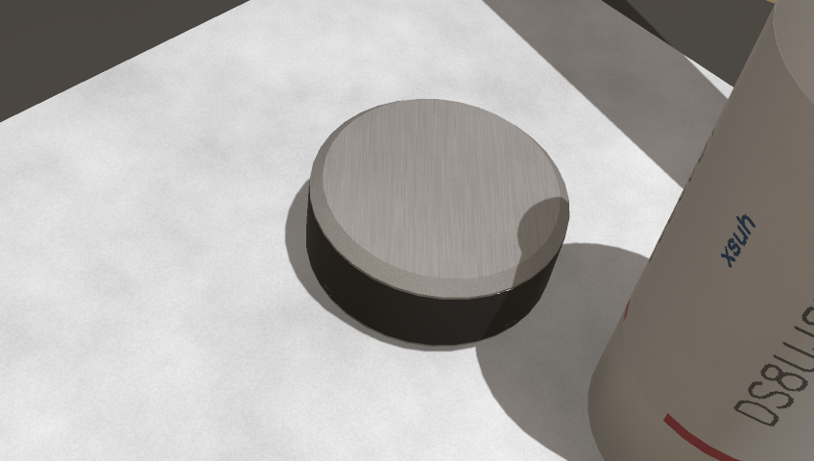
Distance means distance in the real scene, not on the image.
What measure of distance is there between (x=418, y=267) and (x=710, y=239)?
9.6cm

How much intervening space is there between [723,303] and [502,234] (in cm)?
9.2

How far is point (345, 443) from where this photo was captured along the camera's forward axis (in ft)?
0.995

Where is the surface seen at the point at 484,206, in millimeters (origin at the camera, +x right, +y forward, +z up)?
(24, 322, 7)

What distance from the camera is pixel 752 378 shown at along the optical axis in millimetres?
242

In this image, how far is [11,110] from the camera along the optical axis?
37.3 centimetres

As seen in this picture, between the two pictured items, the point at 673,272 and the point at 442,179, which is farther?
the point at 442,179

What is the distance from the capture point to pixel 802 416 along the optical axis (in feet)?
0.800

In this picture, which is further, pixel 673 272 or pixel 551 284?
pixel 551 284

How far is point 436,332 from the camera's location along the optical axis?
0.318m

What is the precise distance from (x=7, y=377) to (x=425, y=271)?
12.9 cm

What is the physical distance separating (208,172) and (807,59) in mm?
225

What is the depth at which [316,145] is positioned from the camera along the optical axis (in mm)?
379

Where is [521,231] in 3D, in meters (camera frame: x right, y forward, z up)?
(0.036, 0.317, 0.000)

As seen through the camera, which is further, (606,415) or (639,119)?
(639,119)

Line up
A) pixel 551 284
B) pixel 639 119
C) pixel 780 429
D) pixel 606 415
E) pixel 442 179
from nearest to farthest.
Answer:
pixel 780 429 → pixel 606 415 → pixel 442 179 → pixel 551 284 → pixel 639 119

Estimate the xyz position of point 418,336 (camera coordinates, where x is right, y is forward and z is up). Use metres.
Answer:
(0.004, 0.320, -0.033)

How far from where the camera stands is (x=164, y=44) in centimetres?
40.4

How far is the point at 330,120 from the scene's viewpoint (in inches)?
15.27

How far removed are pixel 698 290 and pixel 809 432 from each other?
0.150ft

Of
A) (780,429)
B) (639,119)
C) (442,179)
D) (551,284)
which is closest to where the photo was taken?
(780,429)

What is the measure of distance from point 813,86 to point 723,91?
24.0cm

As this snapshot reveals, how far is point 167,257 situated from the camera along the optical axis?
1.110 feet
